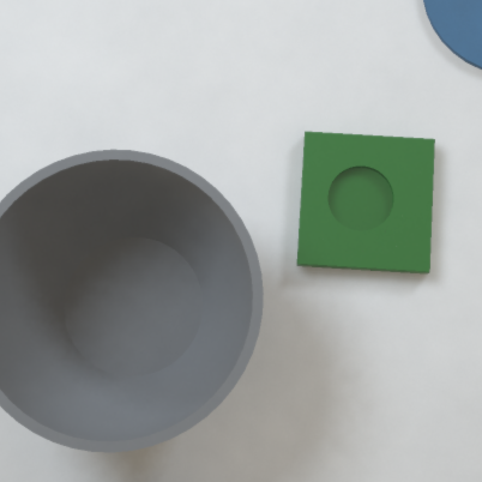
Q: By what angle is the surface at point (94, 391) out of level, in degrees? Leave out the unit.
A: 55
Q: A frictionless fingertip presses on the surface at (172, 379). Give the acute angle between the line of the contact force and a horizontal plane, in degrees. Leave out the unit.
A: 37
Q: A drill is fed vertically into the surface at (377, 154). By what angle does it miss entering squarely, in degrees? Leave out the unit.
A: 0
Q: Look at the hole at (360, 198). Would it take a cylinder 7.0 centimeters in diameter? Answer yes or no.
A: No.
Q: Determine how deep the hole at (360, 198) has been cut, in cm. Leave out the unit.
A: 0.4
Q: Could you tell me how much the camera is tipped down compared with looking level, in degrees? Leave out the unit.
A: 82
